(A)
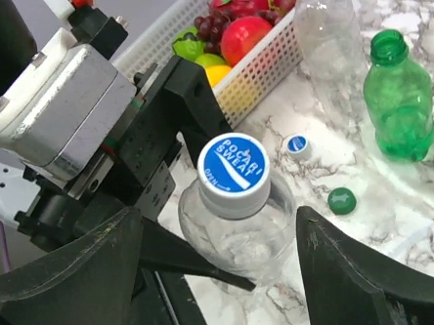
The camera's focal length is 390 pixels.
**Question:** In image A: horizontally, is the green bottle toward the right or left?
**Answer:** Right.

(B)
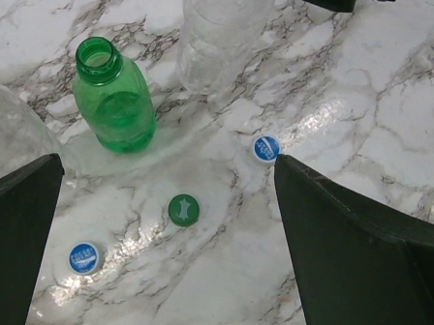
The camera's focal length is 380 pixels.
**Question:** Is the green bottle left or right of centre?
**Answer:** Left.

